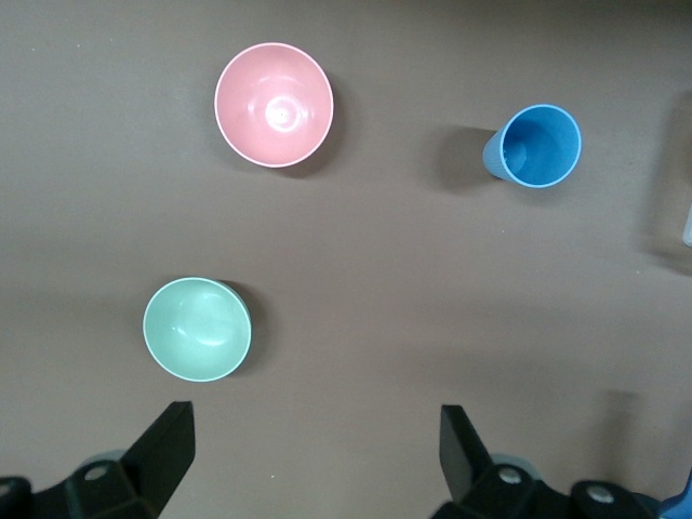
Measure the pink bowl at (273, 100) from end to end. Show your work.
Real size ≈ 13.5 cm
Opposite edges: (230, 61), (317, 147)
Size in pixels = √((317 - 230)² + (147 - 61)²) = 122 px
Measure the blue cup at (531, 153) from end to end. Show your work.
Real size ≈ 8.8 cm
Opposite edges: (506, 179), (570, 115)
Size in pixels = √((570 - 506)² + (179 - 115)²) = 91 px
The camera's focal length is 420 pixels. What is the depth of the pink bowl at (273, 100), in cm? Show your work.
Distance = focal length · real size / size in pixels = 420 · 13.5 / 122 = 46.5 cm
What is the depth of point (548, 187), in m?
0.534
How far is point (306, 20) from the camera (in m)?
0.507
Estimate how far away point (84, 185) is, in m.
0.544
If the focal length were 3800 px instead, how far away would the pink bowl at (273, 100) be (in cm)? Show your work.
Distance = focal length · real size / size in pixels = 3800 · 13.5 / 122 = 420.5 cm
